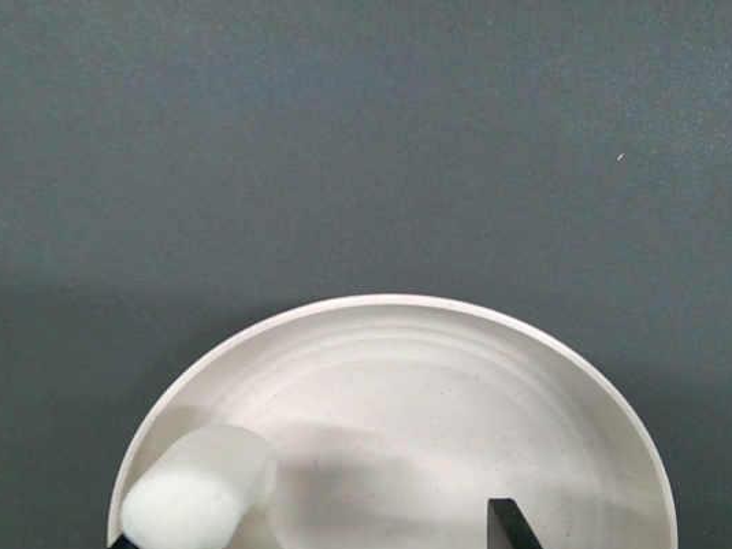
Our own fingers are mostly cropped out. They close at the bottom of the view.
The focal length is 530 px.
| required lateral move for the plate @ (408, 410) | Right. |
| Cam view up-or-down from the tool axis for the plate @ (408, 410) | Up. |
